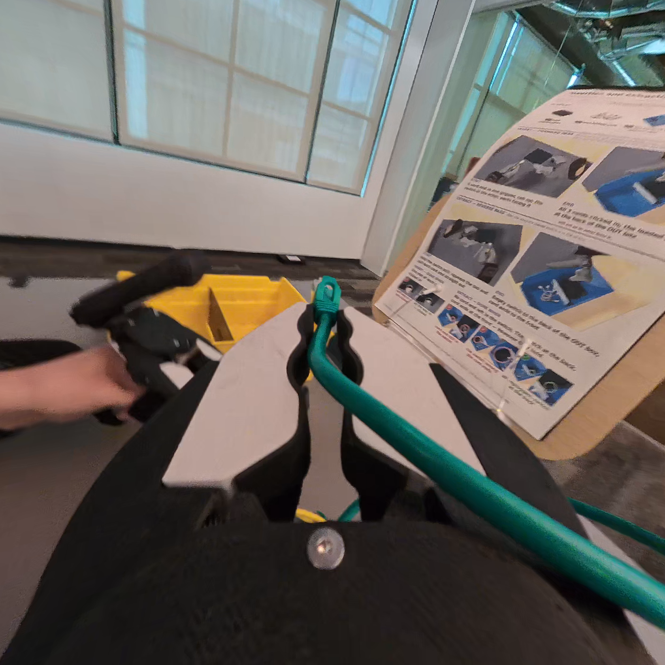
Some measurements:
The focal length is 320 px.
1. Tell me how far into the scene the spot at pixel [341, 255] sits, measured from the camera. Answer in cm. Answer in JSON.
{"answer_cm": 371.8}
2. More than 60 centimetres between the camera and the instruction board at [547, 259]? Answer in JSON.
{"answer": false}
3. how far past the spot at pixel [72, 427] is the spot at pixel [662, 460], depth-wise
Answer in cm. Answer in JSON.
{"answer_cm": 153.7}
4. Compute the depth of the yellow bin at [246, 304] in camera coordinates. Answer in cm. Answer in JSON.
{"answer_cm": 61.9}
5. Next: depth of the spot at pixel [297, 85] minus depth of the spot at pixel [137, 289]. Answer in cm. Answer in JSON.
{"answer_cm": 238.0}
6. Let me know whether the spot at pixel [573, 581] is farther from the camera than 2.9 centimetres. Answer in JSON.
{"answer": true}
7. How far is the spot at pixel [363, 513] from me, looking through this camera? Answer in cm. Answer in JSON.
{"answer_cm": 34.5}
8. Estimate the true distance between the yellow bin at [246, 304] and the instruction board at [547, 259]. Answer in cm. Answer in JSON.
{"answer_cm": 48.6}
